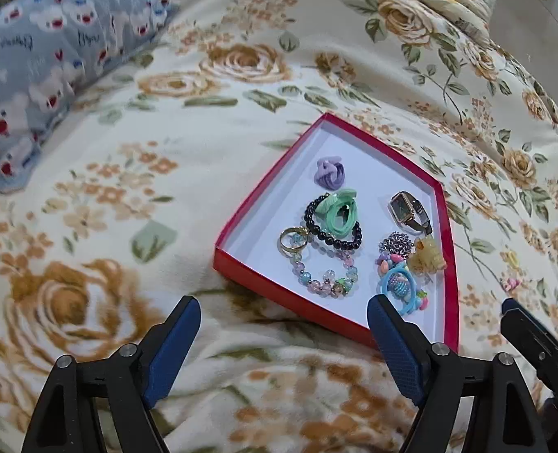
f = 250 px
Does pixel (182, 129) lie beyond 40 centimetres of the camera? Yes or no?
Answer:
No.
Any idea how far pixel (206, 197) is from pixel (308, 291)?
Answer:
13.6 centimetres.
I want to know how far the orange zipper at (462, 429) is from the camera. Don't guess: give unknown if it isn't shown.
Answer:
unknown
